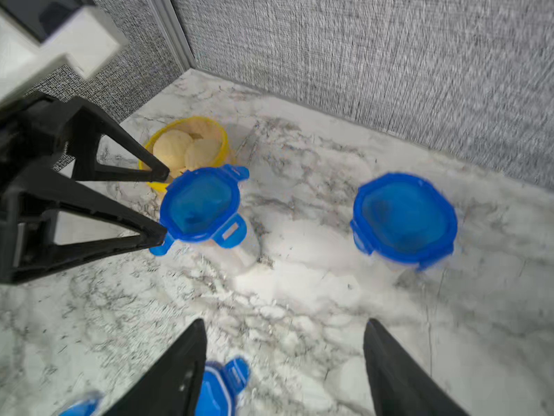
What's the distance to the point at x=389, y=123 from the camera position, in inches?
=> approx. 16.7 in
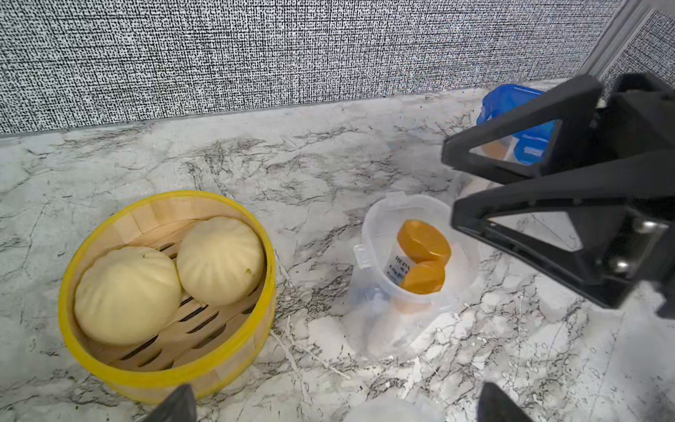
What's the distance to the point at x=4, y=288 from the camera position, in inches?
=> approx. 11.4 in
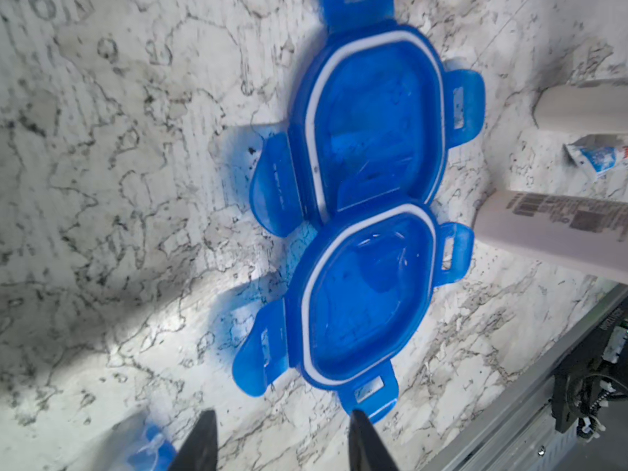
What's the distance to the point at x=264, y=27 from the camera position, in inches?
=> approx. 4.5 in
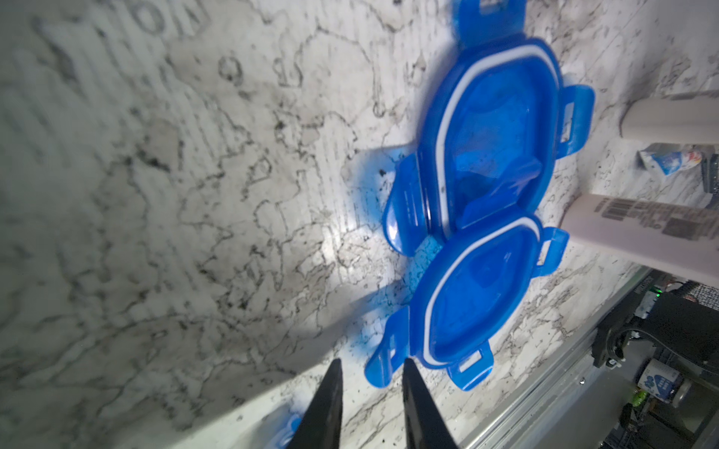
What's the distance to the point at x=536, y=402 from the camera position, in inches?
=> approx. 10.0 in
